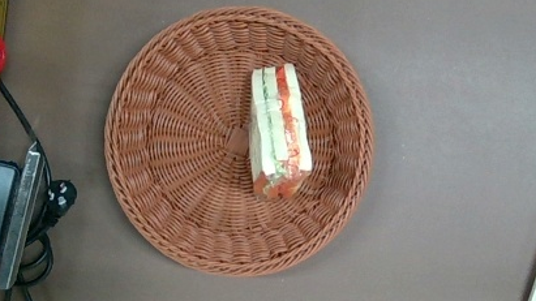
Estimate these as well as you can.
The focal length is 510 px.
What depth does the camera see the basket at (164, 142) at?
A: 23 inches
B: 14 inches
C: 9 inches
A

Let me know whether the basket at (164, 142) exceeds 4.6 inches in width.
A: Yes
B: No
A

